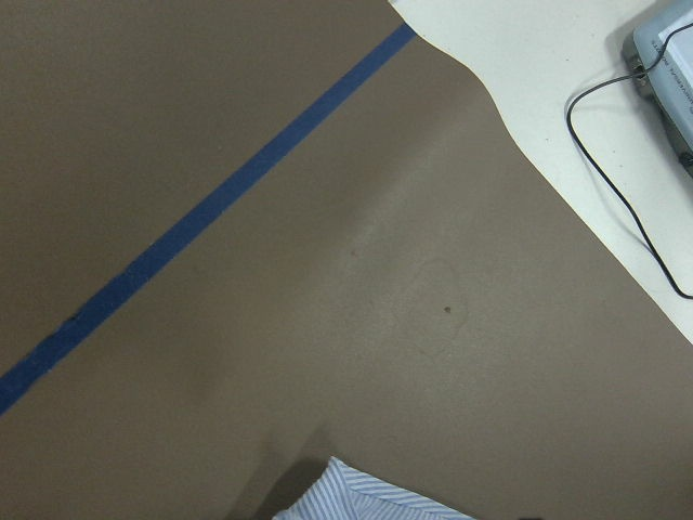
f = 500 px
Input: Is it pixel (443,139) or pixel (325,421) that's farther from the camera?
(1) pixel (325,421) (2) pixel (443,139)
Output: 2
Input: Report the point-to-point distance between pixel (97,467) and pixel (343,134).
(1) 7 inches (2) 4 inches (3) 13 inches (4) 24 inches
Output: 1
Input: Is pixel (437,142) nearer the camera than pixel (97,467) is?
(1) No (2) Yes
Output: 1
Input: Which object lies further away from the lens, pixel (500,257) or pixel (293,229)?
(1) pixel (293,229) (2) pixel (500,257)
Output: 2
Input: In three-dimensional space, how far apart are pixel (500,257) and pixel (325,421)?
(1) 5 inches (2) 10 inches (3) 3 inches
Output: 1
